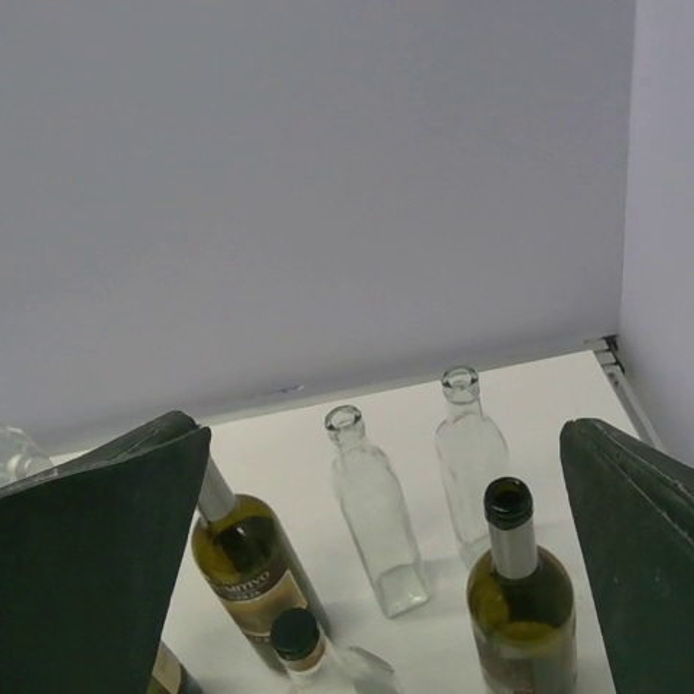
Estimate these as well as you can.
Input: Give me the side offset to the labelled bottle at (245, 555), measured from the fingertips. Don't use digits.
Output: left: eleven centimetres
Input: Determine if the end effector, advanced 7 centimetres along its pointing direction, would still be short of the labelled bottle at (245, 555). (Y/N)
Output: Y
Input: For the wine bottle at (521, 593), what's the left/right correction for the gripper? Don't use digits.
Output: right: nine centimetres
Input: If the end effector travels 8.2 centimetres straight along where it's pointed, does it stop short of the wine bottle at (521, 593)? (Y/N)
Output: N
